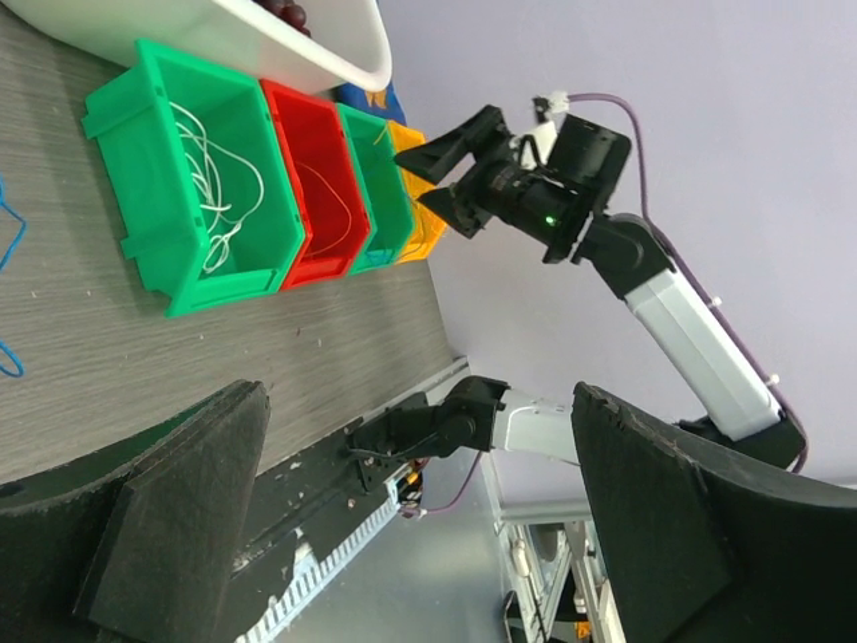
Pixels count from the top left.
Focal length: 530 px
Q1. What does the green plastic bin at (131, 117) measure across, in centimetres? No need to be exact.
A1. Around 13 centimetres, I'd say.

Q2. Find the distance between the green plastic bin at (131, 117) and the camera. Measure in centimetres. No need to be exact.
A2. It's about 35 centimetres away.

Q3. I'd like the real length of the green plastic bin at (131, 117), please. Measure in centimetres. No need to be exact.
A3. It measures roughly 19 centimetres.

